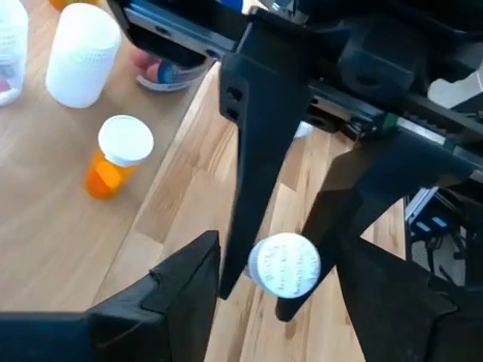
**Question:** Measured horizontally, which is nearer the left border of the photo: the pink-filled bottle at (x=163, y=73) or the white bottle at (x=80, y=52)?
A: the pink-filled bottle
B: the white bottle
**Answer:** B

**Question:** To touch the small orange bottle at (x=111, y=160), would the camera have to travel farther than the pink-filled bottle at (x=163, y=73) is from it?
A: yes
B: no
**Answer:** B

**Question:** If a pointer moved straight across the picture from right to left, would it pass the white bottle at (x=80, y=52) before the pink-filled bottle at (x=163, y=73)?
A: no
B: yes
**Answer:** A

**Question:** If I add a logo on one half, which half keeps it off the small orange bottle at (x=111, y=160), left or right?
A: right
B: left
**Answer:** A

